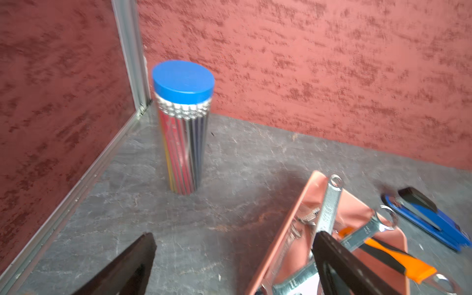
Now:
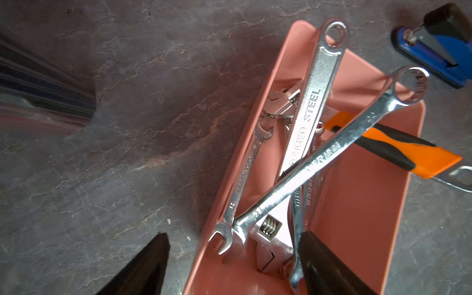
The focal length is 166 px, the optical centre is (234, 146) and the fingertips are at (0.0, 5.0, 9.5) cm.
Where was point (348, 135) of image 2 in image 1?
[355, 239]
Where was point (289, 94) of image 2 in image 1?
[312, 210]
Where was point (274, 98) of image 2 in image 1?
[303, 210]
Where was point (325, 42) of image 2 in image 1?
[331, 183]
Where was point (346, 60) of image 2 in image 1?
[345, 196]
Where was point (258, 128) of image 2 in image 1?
[292, 228]
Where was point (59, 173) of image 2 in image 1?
[168, 214]
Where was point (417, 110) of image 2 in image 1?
[400, 236]
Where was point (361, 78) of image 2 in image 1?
[357, 208]
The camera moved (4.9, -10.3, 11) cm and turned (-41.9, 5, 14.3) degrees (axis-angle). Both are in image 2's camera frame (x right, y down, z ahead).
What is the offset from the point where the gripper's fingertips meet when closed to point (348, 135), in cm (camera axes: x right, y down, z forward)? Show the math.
In image 1: (355, 239)
Lens distortion: small, but non-square pixels can throw off triangulation
Depth by eye ≈ 15.8 cm
Right of the camera = (x - centre x) · depth / focal length = (348 - 234) · 15.8 / 166 = 10.9 cm
Down from the camera = (y - centre y) · depth / focal length = (135 - 146) · 15.8 / 166 = -1.0 cm
Offset = (right, down, depth) - fingertips = (10.9, -1.0, 15.8) - (0.0, 5.0, 9.5) = (10.9, -6.0, 6.3) cm
Is that point where the fingertips would close? no
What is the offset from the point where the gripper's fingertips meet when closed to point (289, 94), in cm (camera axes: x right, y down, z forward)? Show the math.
In image 1: (312, 210)
Lens distortion: small, but non-square pixels can throw off triangulation
Depth by eye ≈ 19.8 cm
Right of the camera ≈ 6.5 cm
Down from the camera ≈ -5.7 cm
Offset = (right, down, depth) - fingertips = (6.5, -5.7, 19.8) - (0.0, 5.0, 9.5) = (6.5, -10.7, 10.3) cm
Is that point where the fingertips would close? no
